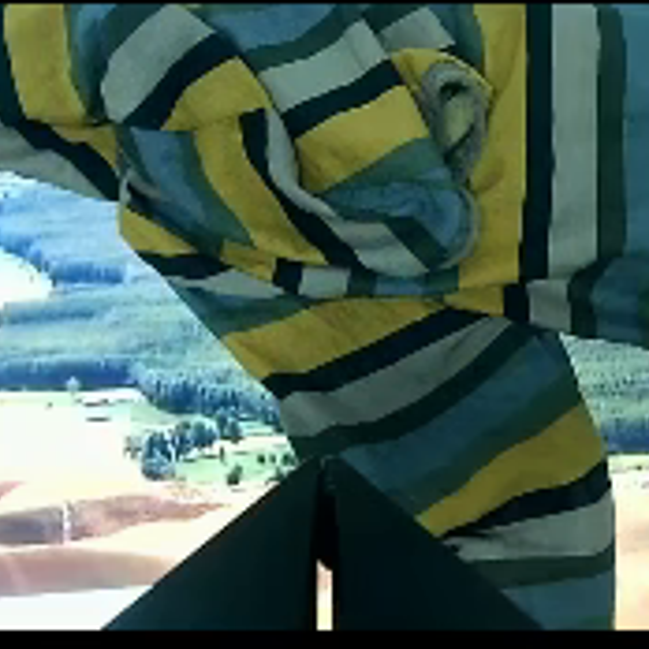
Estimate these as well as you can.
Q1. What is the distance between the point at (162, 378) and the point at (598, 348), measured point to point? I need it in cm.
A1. 23.0 centimeters.

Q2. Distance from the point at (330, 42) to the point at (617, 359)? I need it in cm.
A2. 23.2 centimeters.

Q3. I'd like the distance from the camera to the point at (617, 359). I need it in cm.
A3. 47.5 centimeters.

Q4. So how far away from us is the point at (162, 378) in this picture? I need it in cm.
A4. 46.3 centimeters.

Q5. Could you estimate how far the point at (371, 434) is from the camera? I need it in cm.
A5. 42.8 centimeters.

